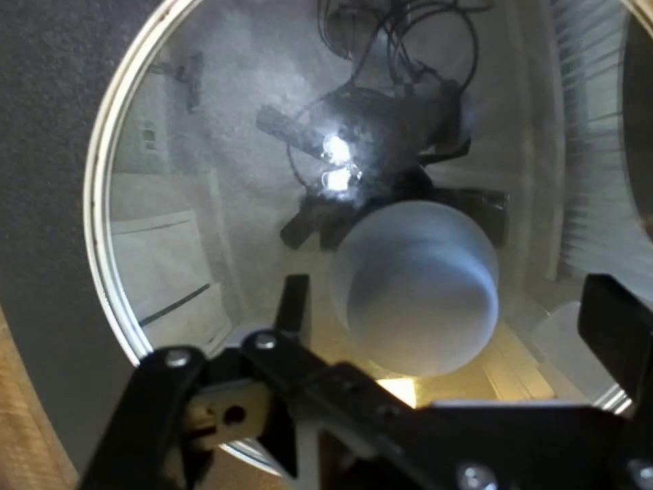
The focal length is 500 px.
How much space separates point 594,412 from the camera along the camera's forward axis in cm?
9.2

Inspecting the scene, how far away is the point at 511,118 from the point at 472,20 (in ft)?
0.138

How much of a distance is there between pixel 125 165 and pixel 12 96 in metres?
0.050

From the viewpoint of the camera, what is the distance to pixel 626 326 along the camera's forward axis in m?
0.131

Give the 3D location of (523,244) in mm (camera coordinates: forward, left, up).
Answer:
(222, -89, 0)

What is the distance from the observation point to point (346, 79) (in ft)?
0.662

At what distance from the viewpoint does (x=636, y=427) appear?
0.252ft

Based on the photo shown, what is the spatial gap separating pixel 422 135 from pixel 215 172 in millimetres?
90

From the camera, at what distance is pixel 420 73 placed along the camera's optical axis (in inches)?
7.82

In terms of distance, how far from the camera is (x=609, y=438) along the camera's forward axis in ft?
0.278

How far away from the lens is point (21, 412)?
4.161ft

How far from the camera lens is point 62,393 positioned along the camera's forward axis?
0.864 feet

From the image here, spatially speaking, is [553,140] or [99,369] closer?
[553,140]

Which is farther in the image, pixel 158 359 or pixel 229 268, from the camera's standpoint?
pixel 229 268

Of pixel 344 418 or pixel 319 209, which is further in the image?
pixel 319 209

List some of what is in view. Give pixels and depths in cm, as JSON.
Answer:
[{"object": "knob", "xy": [423, 313], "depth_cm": 16.4}]

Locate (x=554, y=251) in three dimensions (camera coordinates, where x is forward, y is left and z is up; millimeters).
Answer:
(221, -103, -3)

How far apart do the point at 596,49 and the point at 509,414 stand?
0.160 meters
